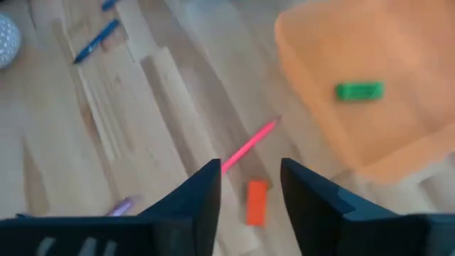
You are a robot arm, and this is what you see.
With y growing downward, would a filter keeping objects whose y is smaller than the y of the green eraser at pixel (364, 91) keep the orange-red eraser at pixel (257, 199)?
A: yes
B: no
B
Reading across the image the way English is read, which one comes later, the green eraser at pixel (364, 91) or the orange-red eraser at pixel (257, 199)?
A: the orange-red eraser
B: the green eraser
B
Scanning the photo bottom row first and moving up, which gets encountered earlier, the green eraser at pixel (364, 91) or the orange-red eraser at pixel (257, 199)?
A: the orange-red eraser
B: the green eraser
A
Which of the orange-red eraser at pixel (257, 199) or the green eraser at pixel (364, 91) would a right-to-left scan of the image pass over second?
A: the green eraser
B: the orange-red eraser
B
